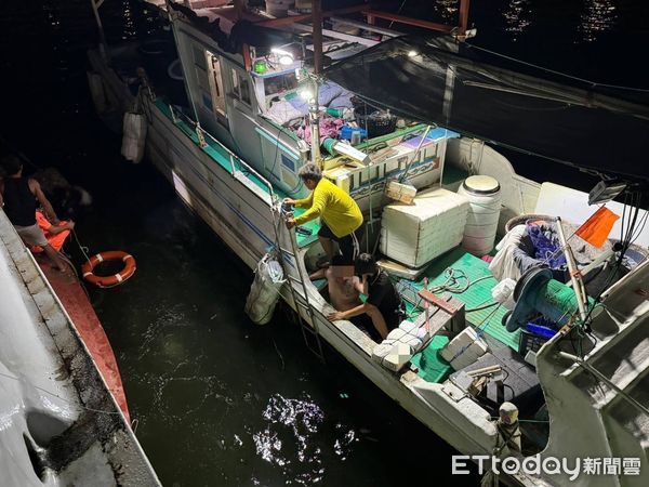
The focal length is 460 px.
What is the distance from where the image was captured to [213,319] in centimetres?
822

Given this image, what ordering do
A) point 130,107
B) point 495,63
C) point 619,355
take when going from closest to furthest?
point 619,355 → point 495,63 → point 130,107

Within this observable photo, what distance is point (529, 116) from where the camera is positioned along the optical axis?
15.4ft

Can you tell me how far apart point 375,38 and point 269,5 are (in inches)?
72.5

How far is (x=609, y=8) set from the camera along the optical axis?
23016 millimetres

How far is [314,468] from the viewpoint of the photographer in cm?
620

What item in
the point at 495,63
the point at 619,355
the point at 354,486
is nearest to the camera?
the point at 619,355

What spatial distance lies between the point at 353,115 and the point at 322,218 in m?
2.14

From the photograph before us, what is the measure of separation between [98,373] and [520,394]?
4.40 m

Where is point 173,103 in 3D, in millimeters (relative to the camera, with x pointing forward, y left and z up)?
(10344, 3367, 3126)

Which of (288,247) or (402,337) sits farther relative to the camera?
(288,247)

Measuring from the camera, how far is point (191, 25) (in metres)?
8.22

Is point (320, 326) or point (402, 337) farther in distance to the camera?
point (320, 326)

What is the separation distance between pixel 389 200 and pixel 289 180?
166 centimetres

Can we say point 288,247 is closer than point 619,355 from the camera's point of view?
No

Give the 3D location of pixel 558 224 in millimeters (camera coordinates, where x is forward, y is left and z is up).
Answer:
(5340, -2698, 218)

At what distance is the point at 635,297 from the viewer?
12.7ft

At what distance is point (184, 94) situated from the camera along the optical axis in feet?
35.1

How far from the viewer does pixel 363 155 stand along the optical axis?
6.63 meters

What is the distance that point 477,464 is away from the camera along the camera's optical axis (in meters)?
5.30

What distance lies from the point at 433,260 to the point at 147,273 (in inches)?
217

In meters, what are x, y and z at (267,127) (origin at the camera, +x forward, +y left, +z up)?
(7.51, 0.92, 1.88)

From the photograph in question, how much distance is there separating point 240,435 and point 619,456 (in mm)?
4744
